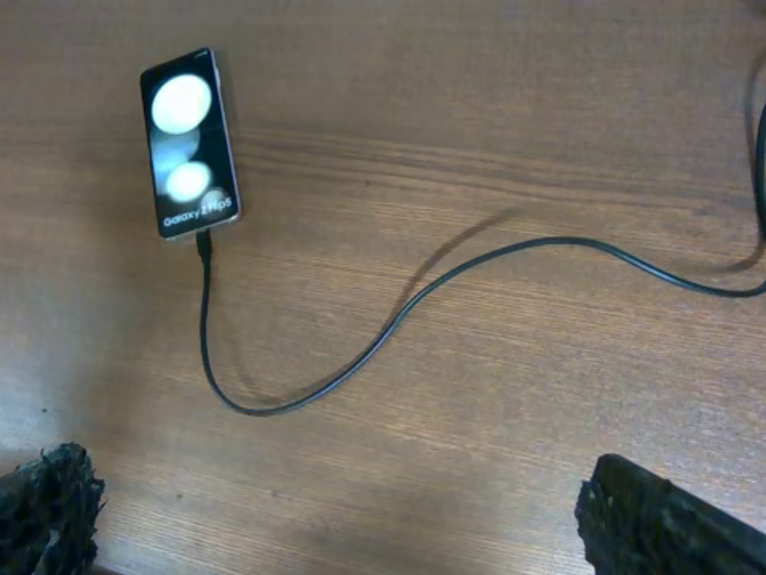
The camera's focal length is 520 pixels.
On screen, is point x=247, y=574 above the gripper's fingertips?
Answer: no
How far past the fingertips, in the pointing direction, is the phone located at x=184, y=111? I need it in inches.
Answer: roughly 15.3 in
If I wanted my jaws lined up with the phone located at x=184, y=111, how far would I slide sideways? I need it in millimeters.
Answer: left by 140 mm
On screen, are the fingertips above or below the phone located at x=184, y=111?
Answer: below
